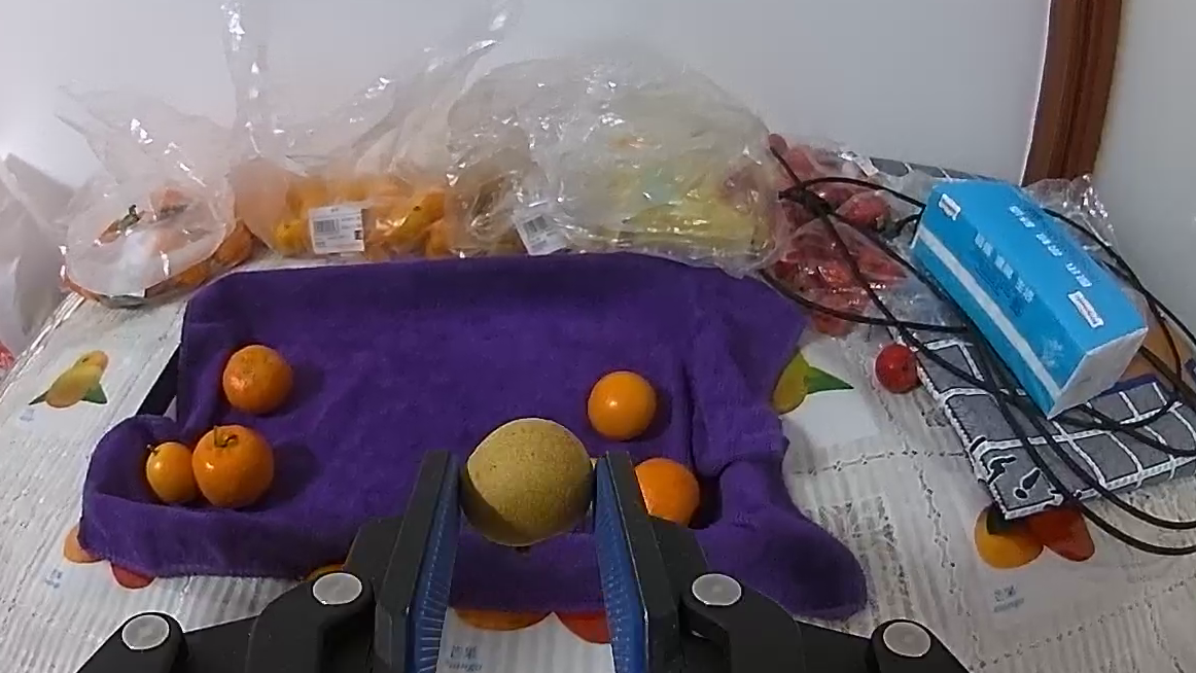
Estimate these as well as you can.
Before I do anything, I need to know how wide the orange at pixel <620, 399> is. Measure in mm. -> 33 millimetres
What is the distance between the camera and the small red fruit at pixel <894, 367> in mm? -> 314 millimetres
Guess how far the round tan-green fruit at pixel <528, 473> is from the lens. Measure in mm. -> 112 millimetres
